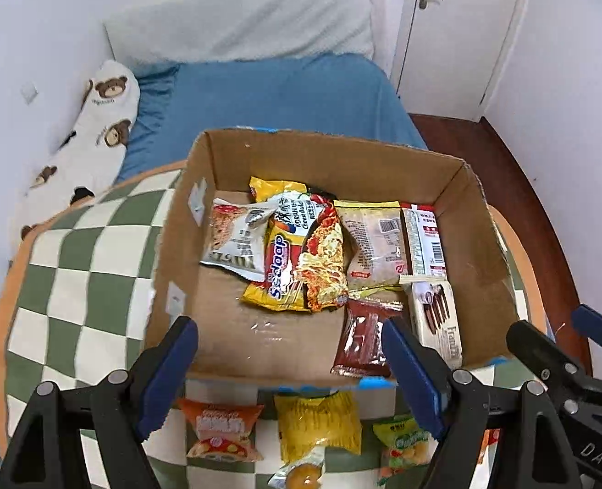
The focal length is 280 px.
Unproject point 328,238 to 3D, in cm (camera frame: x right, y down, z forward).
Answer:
(3.1, -0.7, 31.3)

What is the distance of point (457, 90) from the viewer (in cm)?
153.6

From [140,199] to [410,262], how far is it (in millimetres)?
382

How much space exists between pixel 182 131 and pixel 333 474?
3.655ft

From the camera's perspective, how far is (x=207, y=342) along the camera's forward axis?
0.903 feet

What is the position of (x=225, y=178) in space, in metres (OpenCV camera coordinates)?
(-0.095, -0.084, 0.343)

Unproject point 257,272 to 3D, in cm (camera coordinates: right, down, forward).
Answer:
(-4.5, 3.0, 29.1)

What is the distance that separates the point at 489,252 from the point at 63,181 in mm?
1164

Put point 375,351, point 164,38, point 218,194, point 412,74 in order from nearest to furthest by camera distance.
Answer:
point 375,351, point 218,194, point 164,38, point 412,74

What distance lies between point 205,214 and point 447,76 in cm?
190.4

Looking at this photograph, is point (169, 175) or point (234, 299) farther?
point (169, 175)

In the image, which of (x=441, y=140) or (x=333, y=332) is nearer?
(x=333, y=332)

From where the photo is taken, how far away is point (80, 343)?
0.256 metres

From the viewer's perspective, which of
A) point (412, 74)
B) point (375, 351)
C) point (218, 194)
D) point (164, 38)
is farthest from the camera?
point (412, 74)

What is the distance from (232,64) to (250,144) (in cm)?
121.6

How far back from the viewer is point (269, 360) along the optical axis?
0.901ft

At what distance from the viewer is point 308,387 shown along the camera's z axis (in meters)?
0.178

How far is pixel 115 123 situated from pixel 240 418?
3.897 feet

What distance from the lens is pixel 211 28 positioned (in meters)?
1.069

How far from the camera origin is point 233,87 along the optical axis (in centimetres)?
108.8

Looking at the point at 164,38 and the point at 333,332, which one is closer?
the point at 333,332

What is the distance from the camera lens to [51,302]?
27.0cm

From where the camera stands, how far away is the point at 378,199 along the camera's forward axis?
14.79 inches
